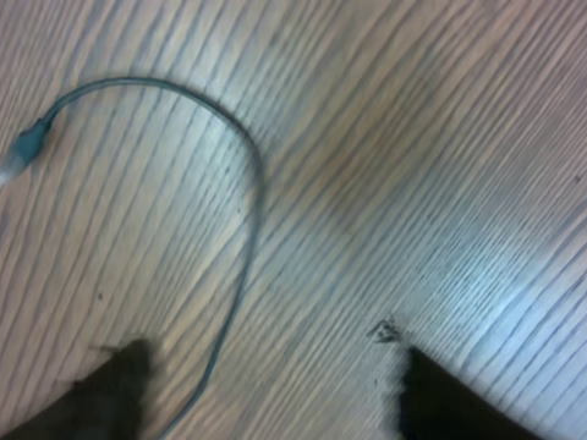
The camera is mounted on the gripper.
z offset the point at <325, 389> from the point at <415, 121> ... 1.6 in.
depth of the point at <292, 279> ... 9.3 in.
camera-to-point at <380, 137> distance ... 8.5 in.
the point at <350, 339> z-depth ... 9.7 in.
